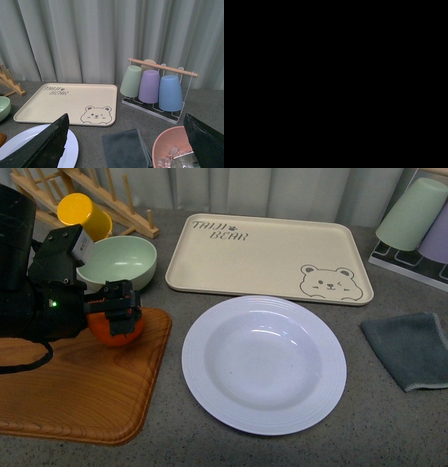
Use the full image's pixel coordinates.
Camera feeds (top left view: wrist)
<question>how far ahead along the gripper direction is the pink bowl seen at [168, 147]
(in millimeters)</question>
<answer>Approximately 158 mm</answer>
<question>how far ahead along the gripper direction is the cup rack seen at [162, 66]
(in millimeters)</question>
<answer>Approximately 397 mm</answer>
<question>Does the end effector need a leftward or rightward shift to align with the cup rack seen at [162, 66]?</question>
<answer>Right</answer>
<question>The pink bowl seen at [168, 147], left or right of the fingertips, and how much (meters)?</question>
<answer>Right by 0.138 m</answer>
